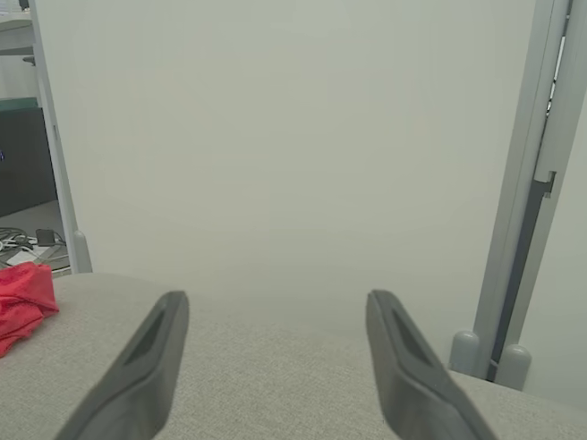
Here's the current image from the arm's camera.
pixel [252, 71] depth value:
77 cm
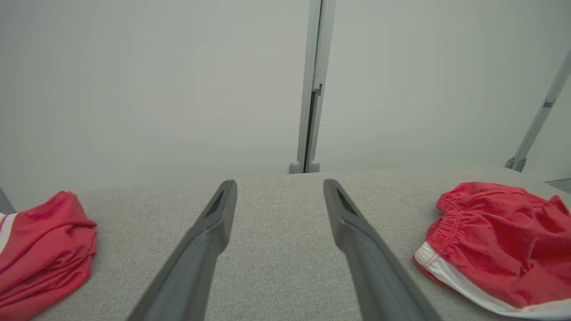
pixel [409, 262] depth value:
25 cm
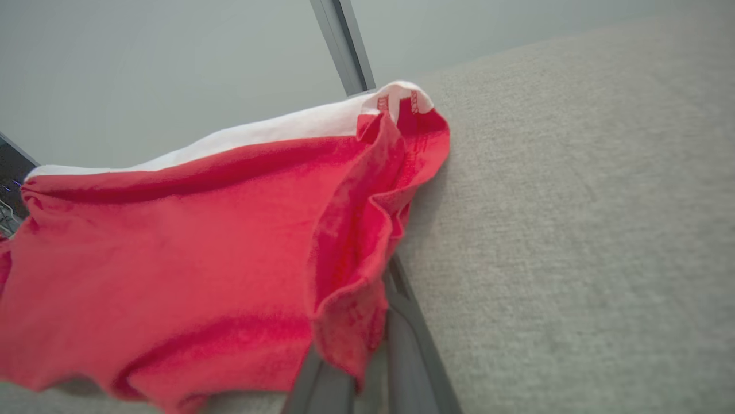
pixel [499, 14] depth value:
48 cm
